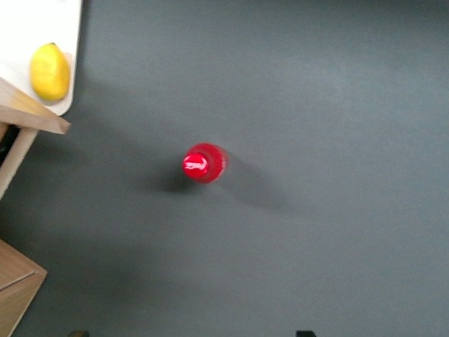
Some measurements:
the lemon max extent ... 84 millimetres
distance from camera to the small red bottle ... 369 millimetres
